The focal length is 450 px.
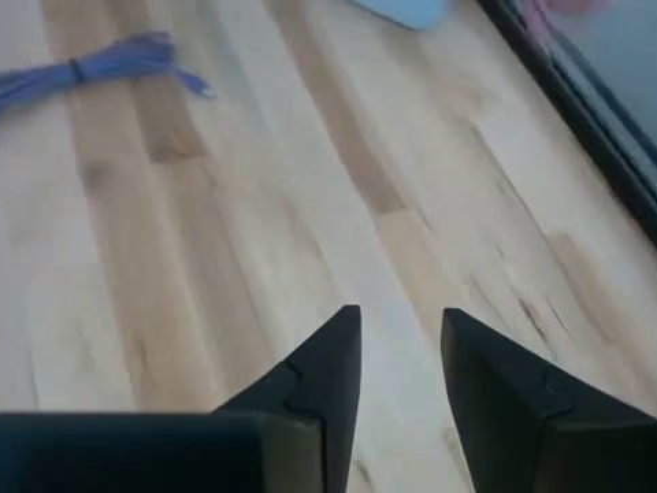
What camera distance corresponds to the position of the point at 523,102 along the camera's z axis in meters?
0.411

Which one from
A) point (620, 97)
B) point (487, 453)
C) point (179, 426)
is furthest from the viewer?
point (620, 97)

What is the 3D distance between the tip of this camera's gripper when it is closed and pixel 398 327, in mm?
189

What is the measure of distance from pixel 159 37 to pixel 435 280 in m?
0.281

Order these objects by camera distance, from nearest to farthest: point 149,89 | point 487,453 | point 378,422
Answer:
1. point 487,453
2. point 378,422
3. point 149,89

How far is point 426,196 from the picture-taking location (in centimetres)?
34.4

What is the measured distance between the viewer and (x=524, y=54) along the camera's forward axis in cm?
43.8

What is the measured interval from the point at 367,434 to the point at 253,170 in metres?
0.195

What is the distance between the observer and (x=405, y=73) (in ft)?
1.316

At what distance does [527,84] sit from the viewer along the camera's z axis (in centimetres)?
42.4

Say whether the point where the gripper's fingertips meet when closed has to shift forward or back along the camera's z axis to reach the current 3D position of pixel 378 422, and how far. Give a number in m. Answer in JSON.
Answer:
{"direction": "forward", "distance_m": 0.155}

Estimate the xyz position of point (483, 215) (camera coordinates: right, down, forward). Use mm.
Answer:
(123, -24, 344)

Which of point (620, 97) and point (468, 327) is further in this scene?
point (620, 97)

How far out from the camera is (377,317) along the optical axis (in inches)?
11.52

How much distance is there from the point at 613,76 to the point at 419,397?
2251 mm

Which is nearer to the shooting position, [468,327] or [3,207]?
[468,327]

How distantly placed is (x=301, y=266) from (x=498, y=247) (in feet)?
0.497

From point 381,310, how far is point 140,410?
0.497ft

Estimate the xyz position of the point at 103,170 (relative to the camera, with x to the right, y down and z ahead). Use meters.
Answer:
(-0.150, -0.051, 0.309)

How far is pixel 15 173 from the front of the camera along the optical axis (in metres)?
0.299

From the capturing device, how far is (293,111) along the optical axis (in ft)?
1.179

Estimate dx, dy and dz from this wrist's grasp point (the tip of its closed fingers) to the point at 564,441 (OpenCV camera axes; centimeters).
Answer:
(1.1, 0.5, -5.5)

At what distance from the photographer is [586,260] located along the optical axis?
0.341 meters

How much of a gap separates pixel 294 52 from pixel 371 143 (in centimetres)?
11.0

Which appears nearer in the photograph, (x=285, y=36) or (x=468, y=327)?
(x=468, y=327)

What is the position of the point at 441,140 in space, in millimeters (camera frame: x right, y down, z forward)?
(96, -89, 372)

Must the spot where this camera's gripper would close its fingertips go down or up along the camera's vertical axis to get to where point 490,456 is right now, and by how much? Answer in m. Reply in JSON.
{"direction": "down", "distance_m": 0.017}
